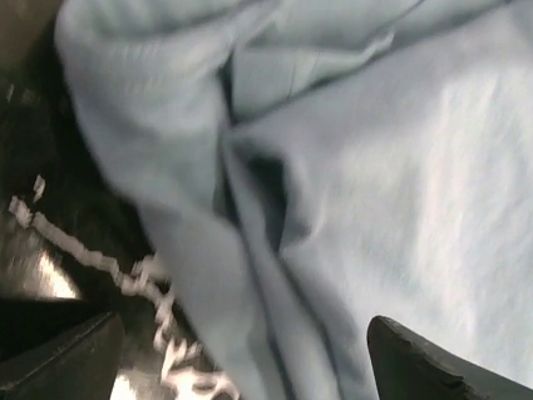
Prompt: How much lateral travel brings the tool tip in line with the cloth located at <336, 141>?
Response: 0.026 meters right

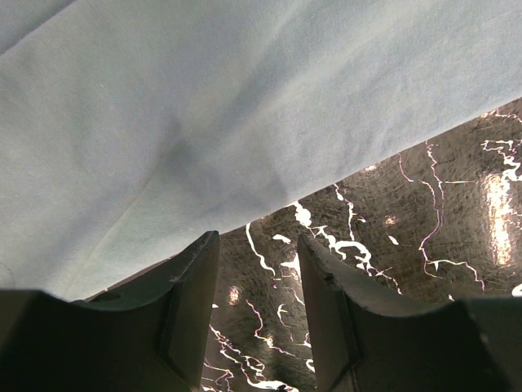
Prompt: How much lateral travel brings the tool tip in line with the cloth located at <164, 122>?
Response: 0.043 meters left

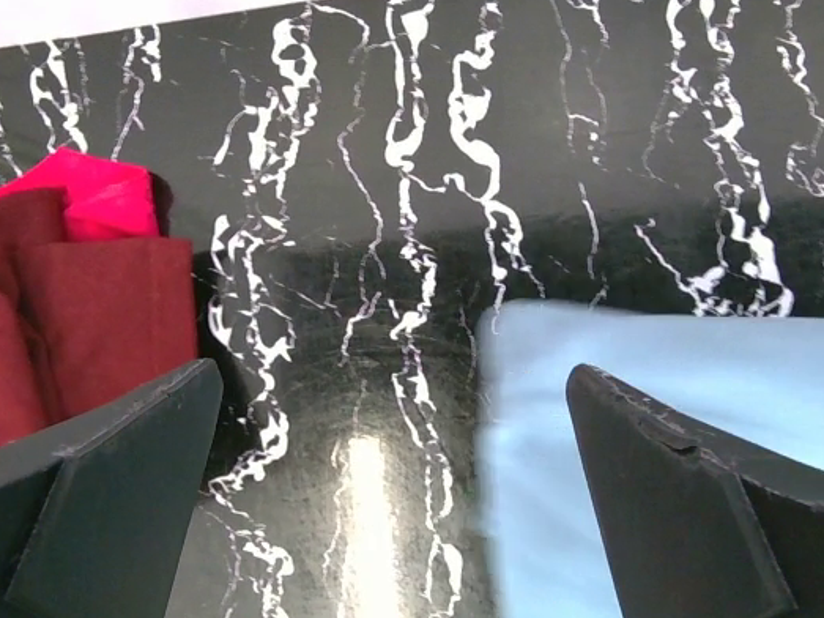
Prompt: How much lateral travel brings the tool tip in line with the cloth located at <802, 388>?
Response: 0.209 meters right

